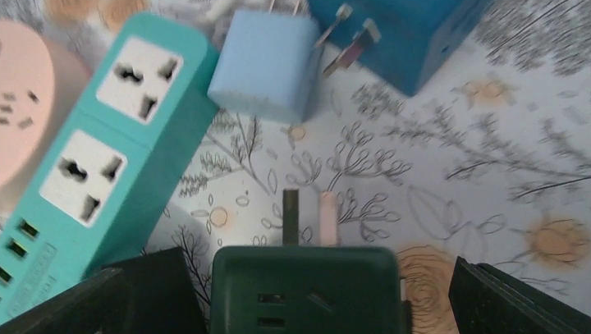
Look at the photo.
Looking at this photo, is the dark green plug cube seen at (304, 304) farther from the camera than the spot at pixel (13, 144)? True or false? false
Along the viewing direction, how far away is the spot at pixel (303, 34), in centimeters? about 14.9 cm
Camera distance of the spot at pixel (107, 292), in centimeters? about 8.5 cm
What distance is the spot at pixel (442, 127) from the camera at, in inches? about 6.1 in
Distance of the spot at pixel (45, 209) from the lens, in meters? about 0.152 m
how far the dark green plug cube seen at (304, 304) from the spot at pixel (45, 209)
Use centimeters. about 12.6 cm
